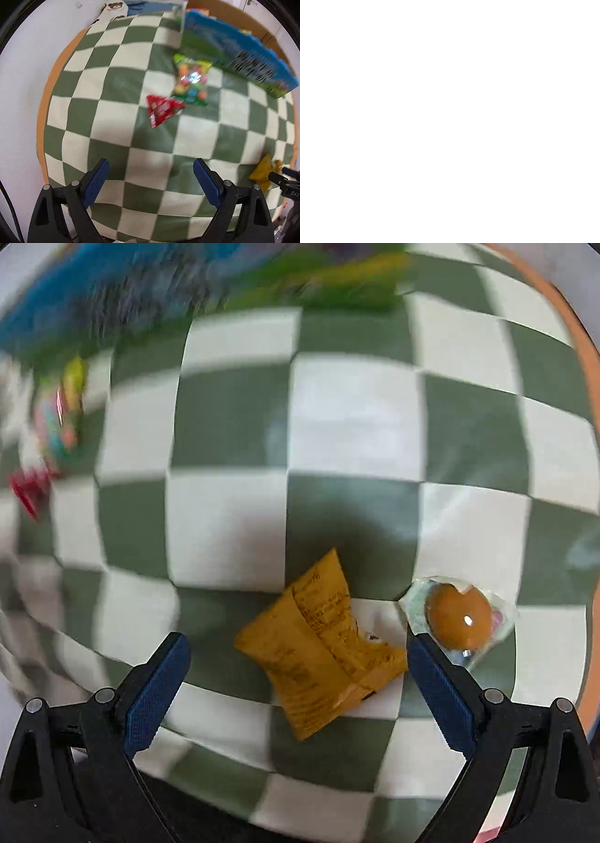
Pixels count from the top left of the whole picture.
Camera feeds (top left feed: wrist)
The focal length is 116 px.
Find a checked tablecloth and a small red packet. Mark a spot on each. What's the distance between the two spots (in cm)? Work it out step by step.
Checked tablecloth: pixel (112, 119), depth ≈ 20.2 cm
Small red packet: pixel (161, 109), depth ≈ 19.6 cm
Difference in the image plane ≈ 8.8 cm
Depth difference = 20.2 - 19.6 = 0.6 cm
Straight-line distance = √(difference in the image plane² + depth difference²) = √(8.8² + 0.6²) = 8.8 cm
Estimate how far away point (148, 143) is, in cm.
20.3
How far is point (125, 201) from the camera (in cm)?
19.5
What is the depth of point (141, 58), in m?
0.20
